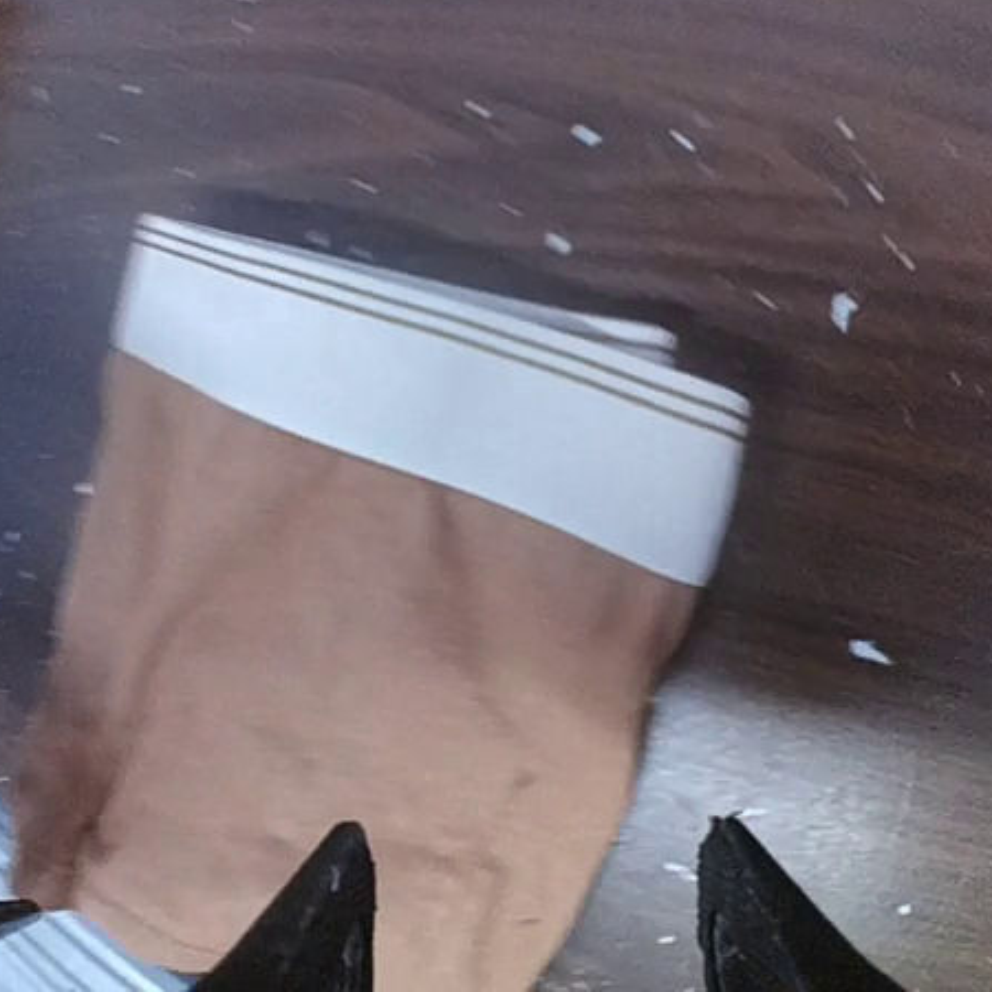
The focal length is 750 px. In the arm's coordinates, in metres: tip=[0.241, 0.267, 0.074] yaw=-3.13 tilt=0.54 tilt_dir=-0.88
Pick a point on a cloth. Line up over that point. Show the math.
Cloth: at (404, 530)
Where the gripper would land: (635, 719)
Error right in the picture ≈ -0.048 m
Error up in the picture ≈ 0.041 m
Picture right, in the arm's axes = (cos(yaw), sin(yaw)) = (cos(-3.13), sin(-3.13)) = (-1.000, -0.012)
Picture up, in the arm's axes = (-sin(yaw), cos(yaw)) = (0.012, -1.000)
Move = error right × picture right + error up × picture up = -0.048 × (-1.000, -0.012) + 0.041 × (0.012, -1.000) = (0.048, -0.040) m
Target = tip + move = (0.241, 0.267) + (0.048, -0.040) = (0.289, 0.227) m
Distance to move = √(0.048² + (-0.040)²) = 0.062 m
Lined up before moving (within 0.02 m)? 0.062 ≥ 0.02, so no
